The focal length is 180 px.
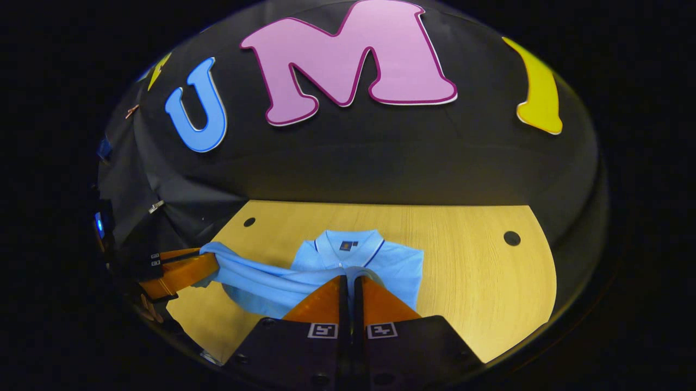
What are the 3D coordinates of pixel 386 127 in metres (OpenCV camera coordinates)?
(0.069, -0.149, 0.285)

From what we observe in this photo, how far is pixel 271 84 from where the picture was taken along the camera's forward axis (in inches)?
9.02

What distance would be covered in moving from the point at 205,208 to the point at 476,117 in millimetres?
1055

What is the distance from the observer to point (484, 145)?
0.255 m

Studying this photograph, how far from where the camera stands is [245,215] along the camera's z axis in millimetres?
630

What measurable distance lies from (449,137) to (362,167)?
203mm

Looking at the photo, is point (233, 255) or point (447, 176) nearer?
point (233, 255)

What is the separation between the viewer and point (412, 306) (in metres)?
0.243

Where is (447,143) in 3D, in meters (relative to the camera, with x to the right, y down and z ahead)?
(0.189, -0.124, 0.281)

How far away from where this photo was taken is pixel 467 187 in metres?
0.361

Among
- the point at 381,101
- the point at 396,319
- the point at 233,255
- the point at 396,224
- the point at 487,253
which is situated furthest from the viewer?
the point at 396,224

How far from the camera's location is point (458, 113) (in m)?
0.223

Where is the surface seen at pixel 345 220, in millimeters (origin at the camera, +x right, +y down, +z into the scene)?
(-11, 68, 496)

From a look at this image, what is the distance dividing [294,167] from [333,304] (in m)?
0.395

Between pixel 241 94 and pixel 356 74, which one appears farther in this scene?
pixel 241 94

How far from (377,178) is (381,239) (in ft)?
0.542

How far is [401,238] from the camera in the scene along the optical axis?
15.67 inches

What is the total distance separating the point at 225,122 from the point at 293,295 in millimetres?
435

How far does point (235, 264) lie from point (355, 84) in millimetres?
335

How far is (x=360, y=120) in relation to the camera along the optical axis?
283mm

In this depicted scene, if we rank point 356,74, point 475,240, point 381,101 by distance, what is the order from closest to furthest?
point 356,74 → point 381,101 → point 475,240

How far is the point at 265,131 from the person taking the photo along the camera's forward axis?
0.328 meters

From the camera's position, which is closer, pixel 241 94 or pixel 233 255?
pixel 233 255
